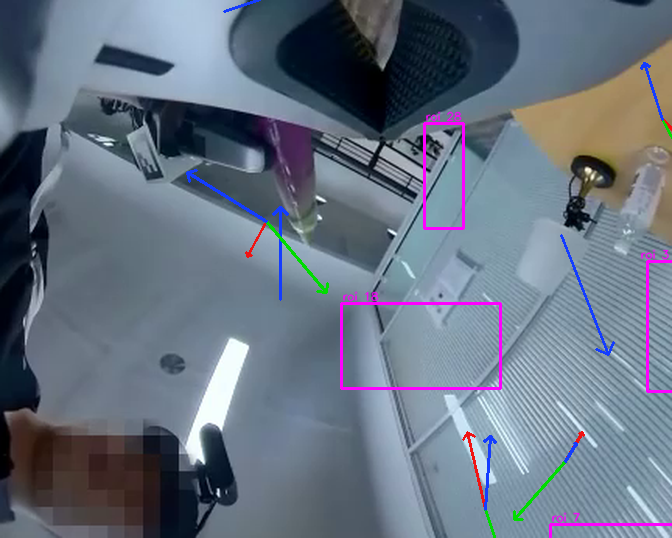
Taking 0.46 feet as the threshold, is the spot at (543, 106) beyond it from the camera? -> yes
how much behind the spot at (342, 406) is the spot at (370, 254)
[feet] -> The range offset of the spot at (370, 254) beyond the spot at (342, 406) is 6 feet.
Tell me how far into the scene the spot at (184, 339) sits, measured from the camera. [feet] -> From the lens, the spot at (184, 339) is about 7 feet away.
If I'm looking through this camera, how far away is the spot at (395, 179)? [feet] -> From the viewpoint of this photo, the spot at (395, 179) is 12 feet away.
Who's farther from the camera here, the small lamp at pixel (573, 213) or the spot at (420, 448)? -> Between the small lamp at pixel (573, 213) and the spot at (420, 448), the object deeper in the scene is the spot at (420, 448).
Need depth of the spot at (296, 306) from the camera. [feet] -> From where the picture was taken, the spot at (296, 306) is about 10 feet away.
